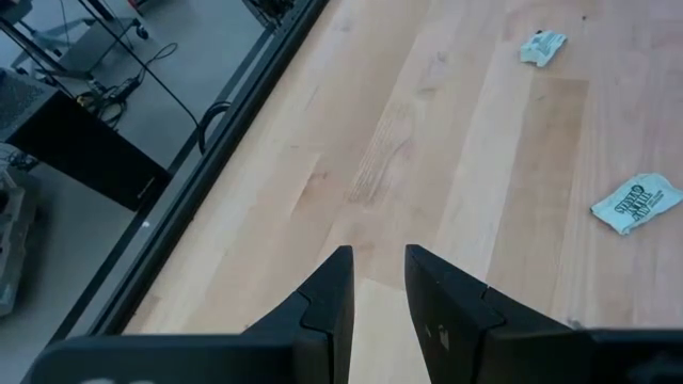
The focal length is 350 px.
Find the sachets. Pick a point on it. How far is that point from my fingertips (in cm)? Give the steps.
Where the fingertips would meet: pixel (376, 256), depth ≈ 11.0 cm
Sachets: pixel (635, 203), depth ≈ 26.6 cm
Ahead = object depth − fingertip depth = 26.6 − 11.0 = 15.6 cm
Right of the fingertips ≈ 21.7 cm
Down from the fingertips ≈ -1.3 cm
Distance = √(ahead² + right² + down²) = √(15.6² + 21.7² + (-1.3)²) = 26.8 cm
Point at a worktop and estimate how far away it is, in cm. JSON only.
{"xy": [469, 160], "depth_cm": 32.5}
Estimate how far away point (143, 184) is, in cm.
165.6
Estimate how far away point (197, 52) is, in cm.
234.0
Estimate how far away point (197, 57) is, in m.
2.31
